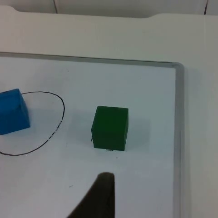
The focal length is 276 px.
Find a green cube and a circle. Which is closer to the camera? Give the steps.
Green cube: at (110, 127), depth ≈ 39.5 cm
Circle: at (63, 114), depth ≈ 48.5 cm
Depths: 39.5 < 48.5
Closer to the camera: green cube
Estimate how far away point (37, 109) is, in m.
0.495
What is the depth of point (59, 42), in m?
0.636
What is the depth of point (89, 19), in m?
0.700
